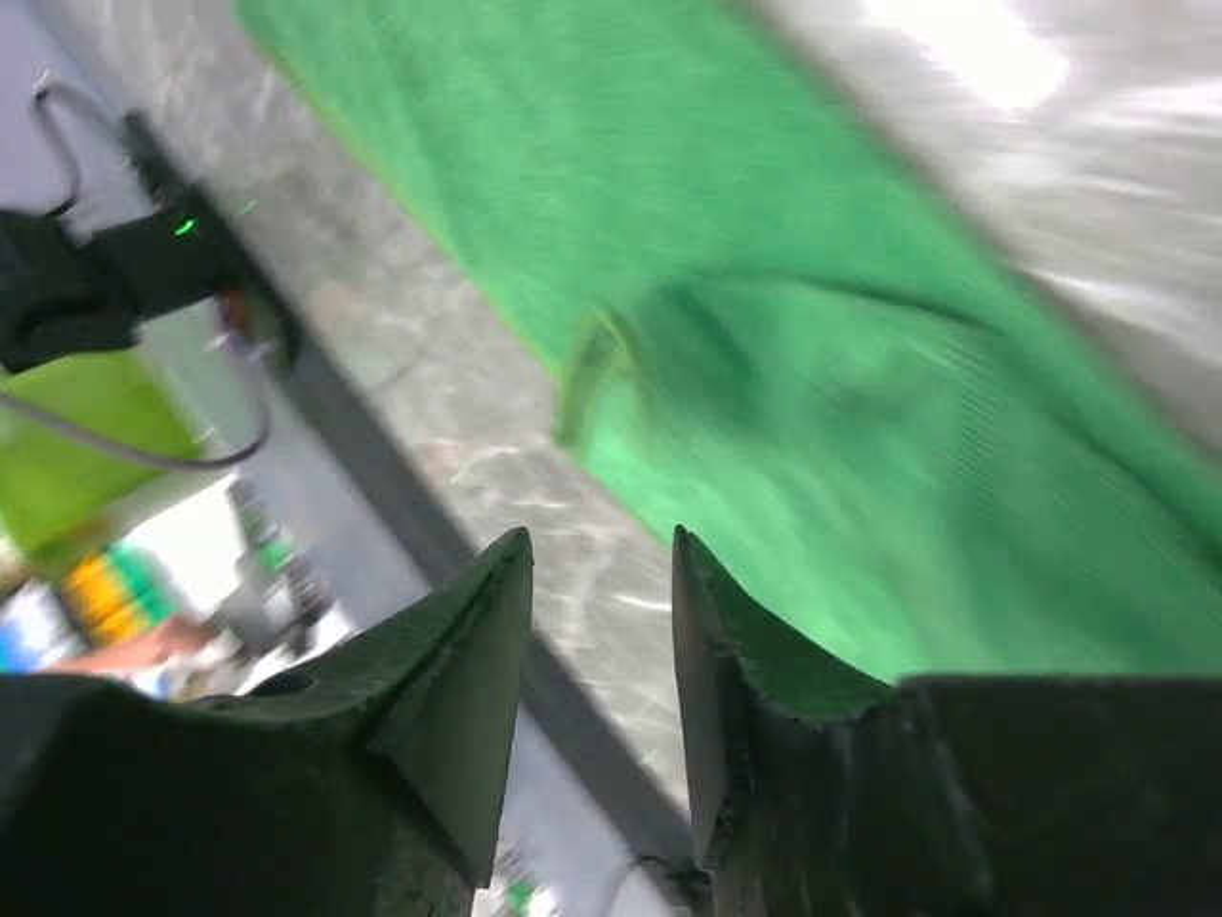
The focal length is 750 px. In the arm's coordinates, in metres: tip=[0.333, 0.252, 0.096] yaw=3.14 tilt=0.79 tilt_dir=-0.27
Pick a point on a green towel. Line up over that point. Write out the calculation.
Green towel: at (816, 381)
Going straight down, the gripper lands at: (823, 385)
Gap right in the picture ~ -0.002 m
Gap up in the picture ~ 0.001 m
Picture right, in the arm's axes = (cos(yaw), sin(yaw)) = (cos(3.14), sin(3.14)) = (-1.000, 0.002)
Picture up, in the arm's axes = (-sin(yaw), cos(yaw)) = (-0.002, -1.000)
Move = gap right * picture right + gap up * picture up = -0.002 * (-1.000, 0.002) + 0.001 * (-0.002, -1.000) = (0.002, -0.001) m
Goal = tip + move = (0.333, 0.252) + (0.002, -0.001) = (0.335, 0.251) m
Distance to move = sqrt(0.002**2 + (-0.001)**2) = 0.002 m
Lined up to begin with (within 0.02 m)? 0.002 < 0.02, so yes
